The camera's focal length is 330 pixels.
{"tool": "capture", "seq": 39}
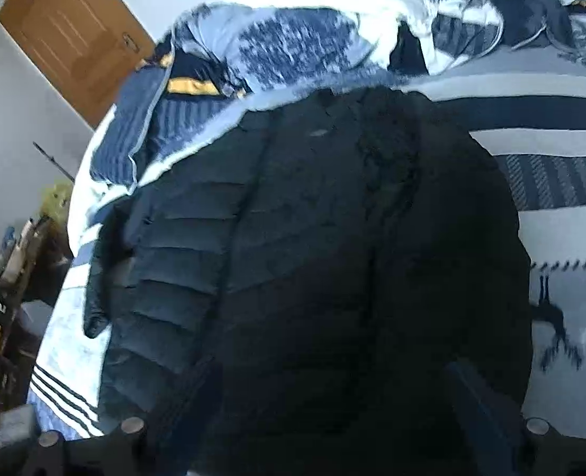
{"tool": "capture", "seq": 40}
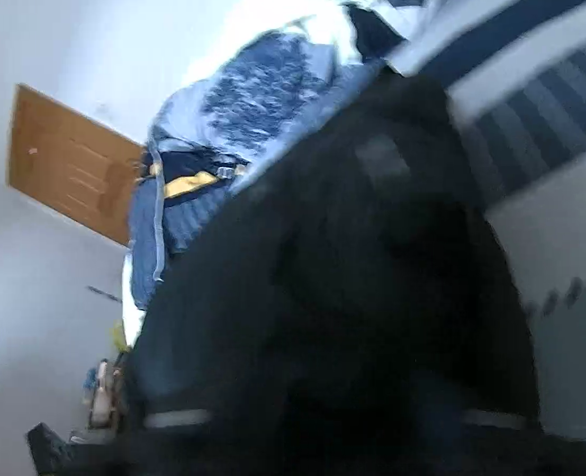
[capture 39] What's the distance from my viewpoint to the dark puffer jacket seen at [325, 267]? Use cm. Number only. 35.0
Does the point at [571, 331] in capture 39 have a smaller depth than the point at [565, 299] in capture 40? No.
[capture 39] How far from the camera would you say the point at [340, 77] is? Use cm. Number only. 68.6
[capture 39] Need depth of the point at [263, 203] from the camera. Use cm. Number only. 47.7
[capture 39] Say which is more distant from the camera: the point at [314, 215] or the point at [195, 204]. point at [195, 204]
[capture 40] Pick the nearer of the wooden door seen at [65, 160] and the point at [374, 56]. point at [374, 56]
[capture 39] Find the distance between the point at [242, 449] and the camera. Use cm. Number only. 28.4
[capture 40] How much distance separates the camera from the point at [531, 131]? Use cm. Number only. 17.0
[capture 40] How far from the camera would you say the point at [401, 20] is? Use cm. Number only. 40.1
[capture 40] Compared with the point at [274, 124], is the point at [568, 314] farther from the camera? No.
